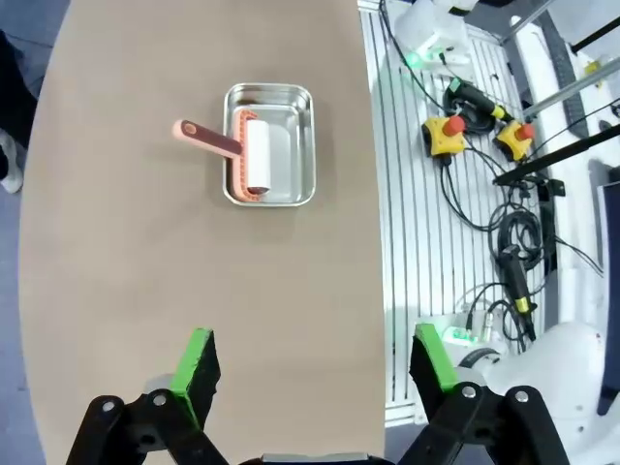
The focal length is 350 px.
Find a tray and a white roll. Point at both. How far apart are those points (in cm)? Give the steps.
Tray: pixel (283, 106), depth ≈ 53.3 cm
White roll: pixel (257, 150), depth ≈ 47.7 cm
Difference in the image plane ≈ 9.4 cm
Depth difference = 53.3 - 47.7 = 5.6 cm
Total distance = sqrt(difference in the image plane^2 + depth difference^2) = sqrt(9.4^2 + 5.6^2) = 10.9 cm
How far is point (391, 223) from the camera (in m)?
0.719
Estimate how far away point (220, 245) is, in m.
0.498
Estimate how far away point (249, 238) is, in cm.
50.7
